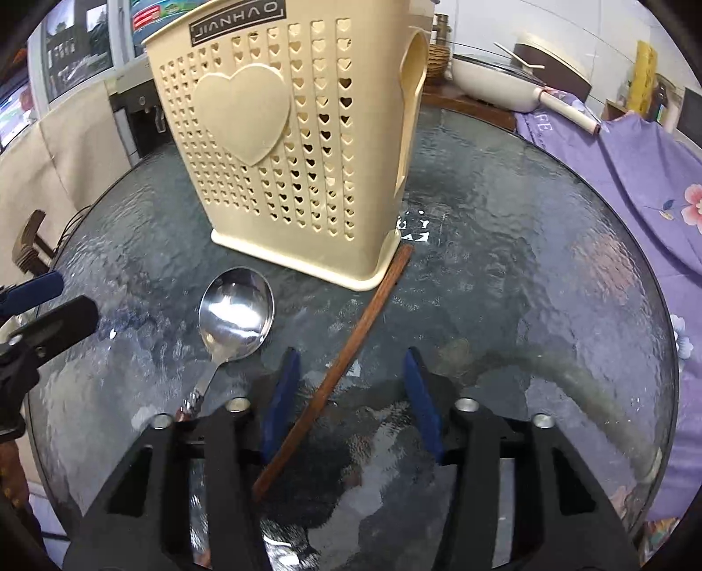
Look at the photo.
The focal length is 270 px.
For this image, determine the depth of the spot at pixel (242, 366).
0.126 m
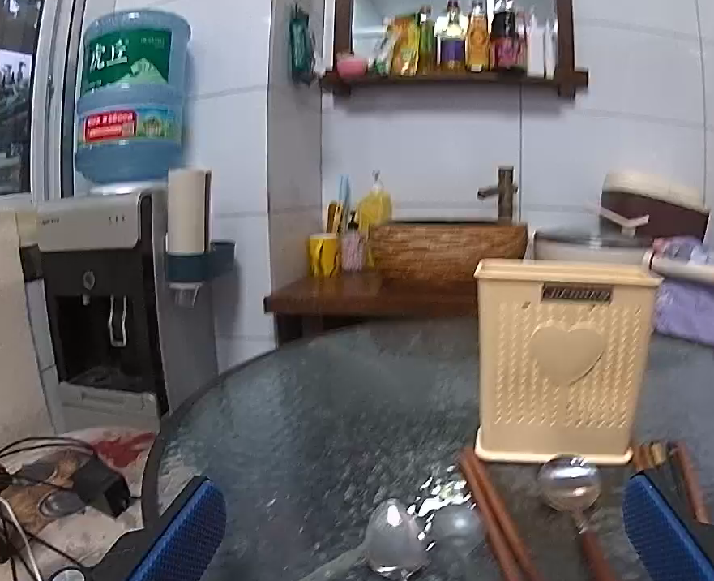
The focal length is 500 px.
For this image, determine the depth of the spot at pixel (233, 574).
0.261 m
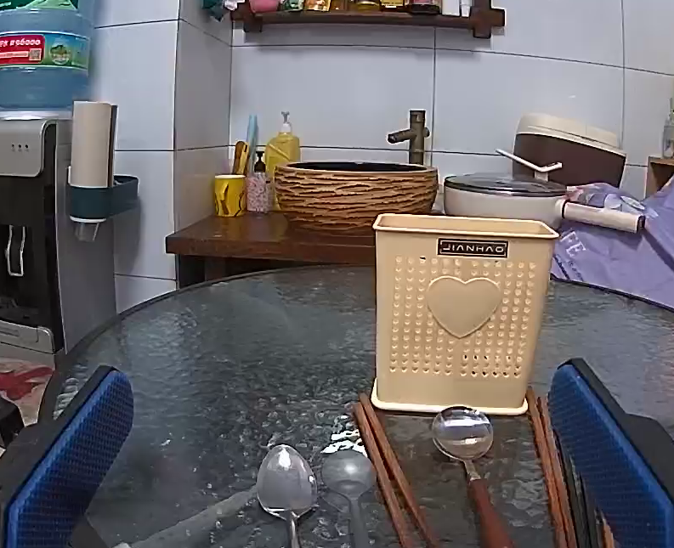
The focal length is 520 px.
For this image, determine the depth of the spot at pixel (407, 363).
0.417 m
